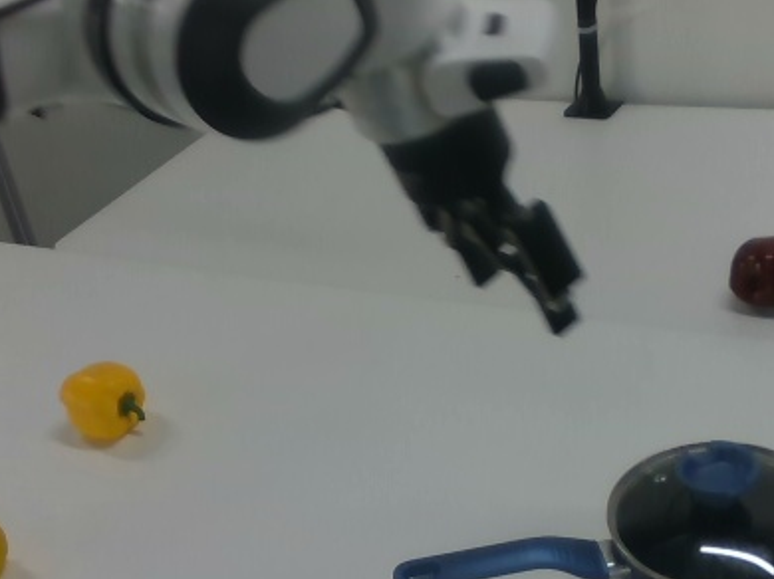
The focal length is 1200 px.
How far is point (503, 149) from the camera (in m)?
0.717
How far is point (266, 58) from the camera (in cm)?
58.3
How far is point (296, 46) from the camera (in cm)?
58.9
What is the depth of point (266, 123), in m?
0.605
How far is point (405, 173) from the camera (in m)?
0.715
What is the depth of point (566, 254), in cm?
72.2
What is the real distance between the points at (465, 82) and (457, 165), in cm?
5.7
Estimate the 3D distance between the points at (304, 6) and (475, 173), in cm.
16.5
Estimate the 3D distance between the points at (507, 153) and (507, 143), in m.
0.006
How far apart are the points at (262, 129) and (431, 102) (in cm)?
10.8
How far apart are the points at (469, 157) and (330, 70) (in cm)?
12.6
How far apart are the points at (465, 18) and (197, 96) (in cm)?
17.0
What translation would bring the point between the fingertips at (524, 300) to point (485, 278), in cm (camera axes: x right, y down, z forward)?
-2.5, -1.7, 3.2
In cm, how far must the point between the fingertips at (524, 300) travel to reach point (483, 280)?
4.4
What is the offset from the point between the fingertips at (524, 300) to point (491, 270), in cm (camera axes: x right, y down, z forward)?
-2.1, -2.3, 3.2
